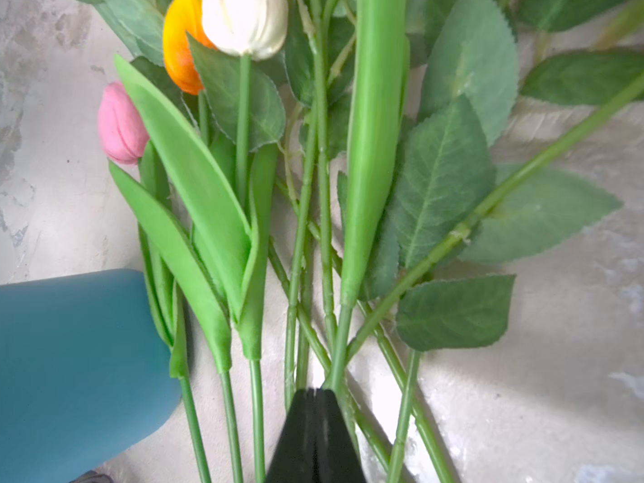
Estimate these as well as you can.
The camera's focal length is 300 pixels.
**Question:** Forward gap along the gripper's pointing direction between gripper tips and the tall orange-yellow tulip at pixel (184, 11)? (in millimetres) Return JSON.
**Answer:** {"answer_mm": 102}

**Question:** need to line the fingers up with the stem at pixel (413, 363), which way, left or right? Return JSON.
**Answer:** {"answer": "right"}

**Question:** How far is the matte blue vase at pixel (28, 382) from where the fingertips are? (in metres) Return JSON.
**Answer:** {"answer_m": 0.113}

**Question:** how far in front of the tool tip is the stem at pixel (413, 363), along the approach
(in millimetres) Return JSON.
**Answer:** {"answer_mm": 33}

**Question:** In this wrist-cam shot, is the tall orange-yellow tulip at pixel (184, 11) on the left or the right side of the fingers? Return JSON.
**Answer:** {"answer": "left"}

